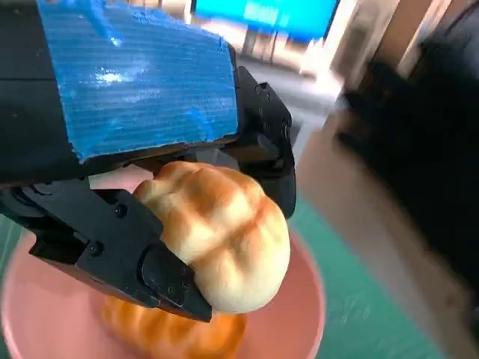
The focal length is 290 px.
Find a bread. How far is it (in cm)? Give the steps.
Pixel: (165, 336)
Endpoints: (108, 324), (239, 342)
Size in pixels = sqrt((239 - 108)^2 + (342 - 324)^2) = 132 px
True size: about 8.9 cm
Depth = focal length * true size / size in pixels = 290 * 8.9 / 132 = 19.6 cm
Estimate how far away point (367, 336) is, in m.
0.296
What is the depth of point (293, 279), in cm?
22.9
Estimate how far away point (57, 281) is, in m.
0.179
